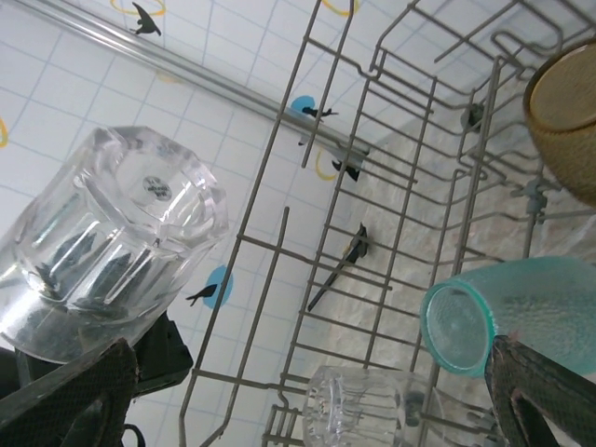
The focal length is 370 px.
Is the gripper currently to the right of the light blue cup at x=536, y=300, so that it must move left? No.
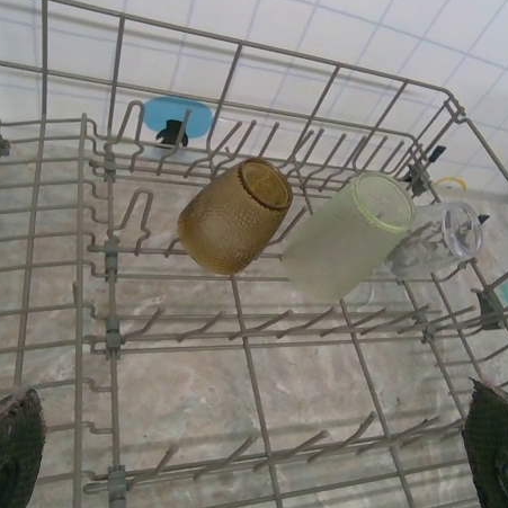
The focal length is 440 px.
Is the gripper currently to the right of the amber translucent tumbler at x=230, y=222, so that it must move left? Yes.
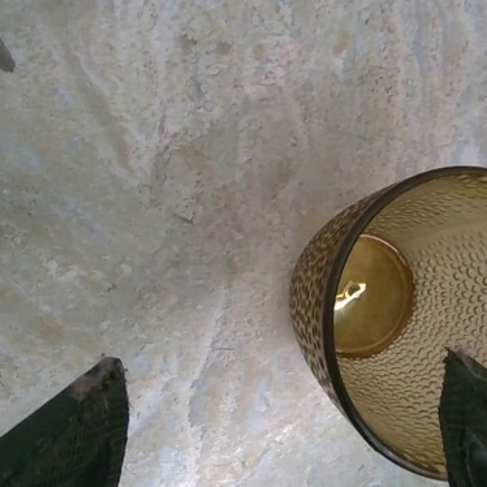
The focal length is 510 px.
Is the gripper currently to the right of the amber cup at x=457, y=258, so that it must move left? No.
